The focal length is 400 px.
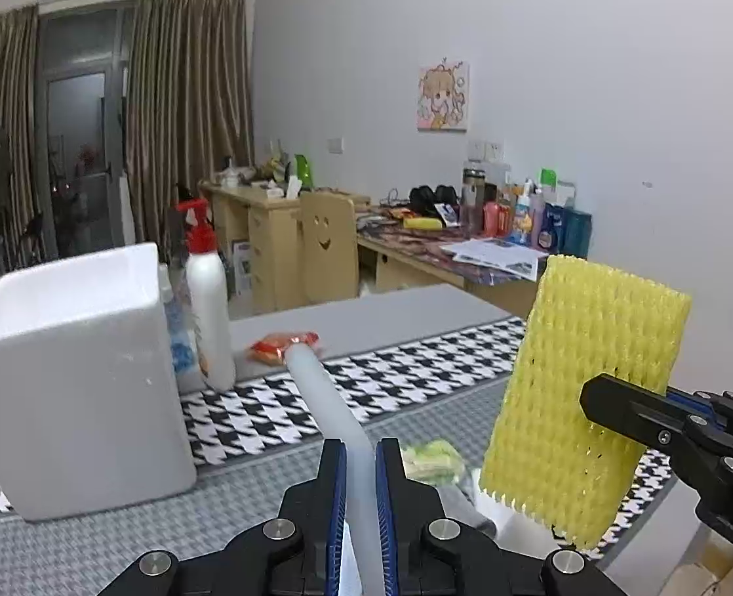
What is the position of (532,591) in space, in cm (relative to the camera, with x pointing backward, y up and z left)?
(-5.8, -5.6, -3.3)

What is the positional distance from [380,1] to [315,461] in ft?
7.106

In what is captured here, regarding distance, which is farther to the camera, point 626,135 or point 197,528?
point 626,135

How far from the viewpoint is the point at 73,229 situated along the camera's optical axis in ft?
9.823

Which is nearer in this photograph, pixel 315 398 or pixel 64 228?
pixel 315 398

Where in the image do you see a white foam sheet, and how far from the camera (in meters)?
(337, 415), 0.136 meters

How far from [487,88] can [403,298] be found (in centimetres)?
108.8

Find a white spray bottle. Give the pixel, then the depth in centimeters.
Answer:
(209, 310), 36.9 centimeters

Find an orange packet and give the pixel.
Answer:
(284, 346)

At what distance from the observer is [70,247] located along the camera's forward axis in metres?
3.025

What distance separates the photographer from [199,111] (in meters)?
3.189

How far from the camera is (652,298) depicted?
126 millimetres

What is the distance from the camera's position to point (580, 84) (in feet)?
3.315

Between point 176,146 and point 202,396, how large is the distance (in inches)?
138.36

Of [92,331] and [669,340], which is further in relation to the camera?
[92,331]

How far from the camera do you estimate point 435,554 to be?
7.1 centimetres

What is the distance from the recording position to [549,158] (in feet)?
3.863

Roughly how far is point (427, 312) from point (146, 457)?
47.2 centimetres

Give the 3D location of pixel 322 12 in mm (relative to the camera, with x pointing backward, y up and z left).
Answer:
(-2144, 1880, 267)

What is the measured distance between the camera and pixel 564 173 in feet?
3.758

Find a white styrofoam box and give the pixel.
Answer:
(75, 375)
